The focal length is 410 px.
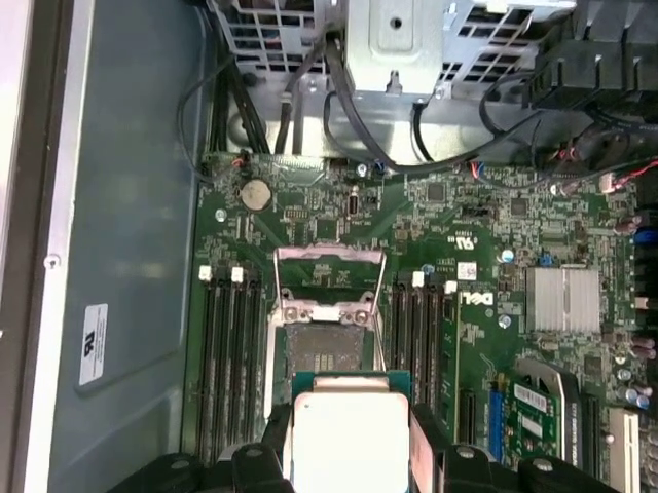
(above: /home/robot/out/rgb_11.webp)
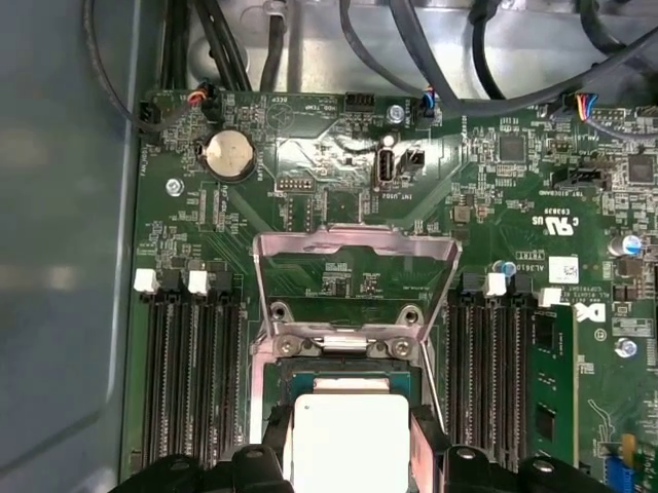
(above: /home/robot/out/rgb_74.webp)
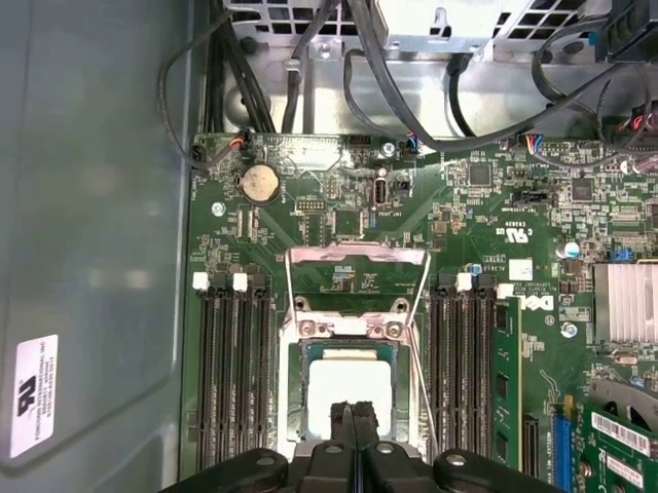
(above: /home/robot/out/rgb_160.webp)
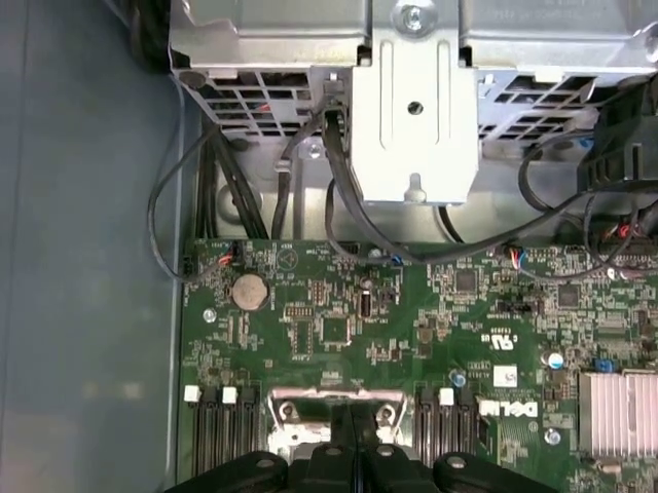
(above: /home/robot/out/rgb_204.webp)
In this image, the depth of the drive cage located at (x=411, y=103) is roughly 16 cm.
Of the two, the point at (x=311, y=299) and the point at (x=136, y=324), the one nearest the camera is the point at (x=136, y=324).
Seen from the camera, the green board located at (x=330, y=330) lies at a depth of 23 cm.
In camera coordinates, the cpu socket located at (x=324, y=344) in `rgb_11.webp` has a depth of 27 cm.
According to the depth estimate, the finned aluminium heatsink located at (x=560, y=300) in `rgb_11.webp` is 26 cm from the camera.
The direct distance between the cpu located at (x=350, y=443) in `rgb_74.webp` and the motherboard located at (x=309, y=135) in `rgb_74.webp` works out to 12 cm.
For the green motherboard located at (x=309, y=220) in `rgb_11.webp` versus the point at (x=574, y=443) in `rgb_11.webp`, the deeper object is the green motherboard located at (x=309, y=220) in `rgb_11.webp`.
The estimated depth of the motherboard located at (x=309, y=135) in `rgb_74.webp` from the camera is 18 cm.
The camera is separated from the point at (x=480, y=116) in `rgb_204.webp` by 21 cm.
